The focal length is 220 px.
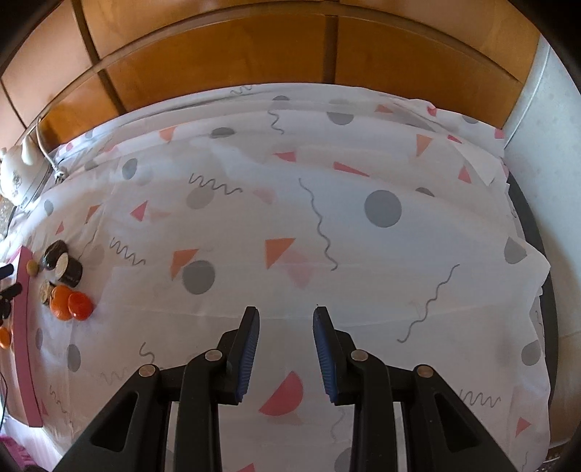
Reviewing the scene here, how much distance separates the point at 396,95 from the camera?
257 millimetres

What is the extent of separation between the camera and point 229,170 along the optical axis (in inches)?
8.70

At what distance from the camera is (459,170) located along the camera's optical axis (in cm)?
20.0

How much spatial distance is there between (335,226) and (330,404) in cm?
14.3

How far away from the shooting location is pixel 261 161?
0.20 metres

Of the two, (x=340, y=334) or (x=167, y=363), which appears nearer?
(x=340, y=334)

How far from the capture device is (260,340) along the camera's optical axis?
15.4 centimetres

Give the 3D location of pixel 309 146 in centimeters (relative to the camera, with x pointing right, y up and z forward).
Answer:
(2.6, 11.4, 21.9)

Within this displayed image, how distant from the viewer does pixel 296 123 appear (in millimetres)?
213

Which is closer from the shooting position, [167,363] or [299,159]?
[167,363]

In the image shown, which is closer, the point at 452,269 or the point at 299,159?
the point at 452,269

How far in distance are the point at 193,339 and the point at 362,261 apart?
0.488ft

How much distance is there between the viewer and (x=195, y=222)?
0.657ft

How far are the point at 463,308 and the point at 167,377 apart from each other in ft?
0.71

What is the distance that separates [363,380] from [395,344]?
103mm

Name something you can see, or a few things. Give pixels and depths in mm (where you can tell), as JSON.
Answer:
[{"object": "orange", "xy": [62, 301]}, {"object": "patterned tablecloth", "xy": [380, 206], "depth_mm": 164}]

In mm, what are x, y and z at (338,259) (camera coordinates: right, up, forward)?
(43, -5, 176)

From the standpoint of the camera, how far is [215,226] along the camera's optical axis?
0.646 ft
